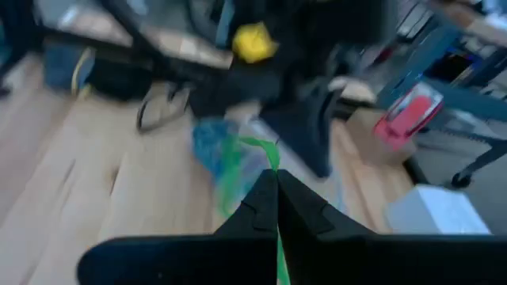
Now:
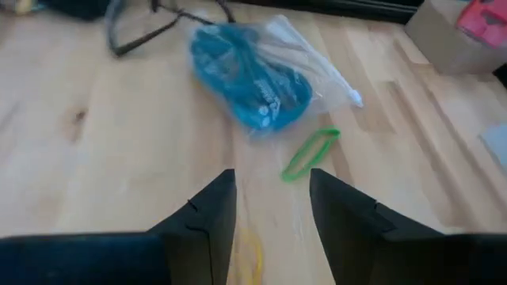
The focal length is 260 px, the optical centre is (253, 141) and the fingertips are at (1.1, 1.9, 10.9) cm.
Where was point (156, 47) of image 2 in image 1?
[168, 128]
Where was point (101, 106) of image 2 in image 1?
[129, 168]
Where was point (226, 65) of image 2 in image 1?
[216, 151]
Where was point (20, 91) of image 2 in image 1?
[78, 151]
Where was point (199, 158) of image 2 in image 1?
[190, 214]
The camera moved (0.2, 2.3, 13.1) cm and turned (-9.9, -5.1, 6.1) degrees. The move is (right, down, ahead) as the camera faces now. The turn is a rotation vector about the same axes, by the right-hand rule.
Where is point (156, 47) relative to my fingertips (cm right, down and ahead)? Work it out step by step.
Same point in image 1: (168, 128)
Lens distortion: small
Without the rotation = (168, 128) rotated by (9.9, 5.1, -6.1) degrees = (188, 91)
Disparity in y = 91 - 47 = 44 px
Pixels from centre = 91 - 141 = -50 px
Depth = (focal length * move down - pixels from centre * move ahead) / disparity = (260 * 2.3 - (-50) * 13.1) / 44 = (598 - (-655)) / 44 = 1253 / 44 = 28.5 cm
Right of the camera ~ -10.7 cm
Down from the camera ~ -10.4 cm
From the fingertips = (right, down, depth) - fingertips = (-10.7, -10.4, 28.5) - (1.1, 1.9, 10.9) = (-11.8, -12.3, 17.6) cm
Is that point where the fingertips would close? no
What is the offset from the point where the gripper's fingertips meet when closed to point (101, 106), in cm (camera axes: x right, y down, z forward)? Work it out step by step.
Same point in image 1: (129, 168)
Lens distortion: small
Without the rotation = (129, 168) rotated by (9.9, 5.1, -6.1) degrees = (158, 134)
Disparity in x = 158 - 101 = 57 px
Pixels from centre = 158 - 253 = -95 px
Depth = (focal length * move right - pixels from centre * move ahead) / disparity = (260 * 0.2 - (-95) * 13.1) / 57 = (52 - (-1244.5)) / 57 = 1296.5 / 57 = 22.7 cm
Right of the camera = (x - centre x) * depth / focal length = (101 - 253) * 22.7 / 260 = -13.3 cm
Down from the camera = (y - centre y) * depth / focal length = (106 - 141) * 22.7 / 260 = -3.1 cm
From the fingertips = (right, down, depth) - fingertips = (-13.3, -3.1, 22.7) - (1.1, 1.9, 10.9) = (-14.4, -5.0, 11.8) cm
Is that point where the fingertips would close? no
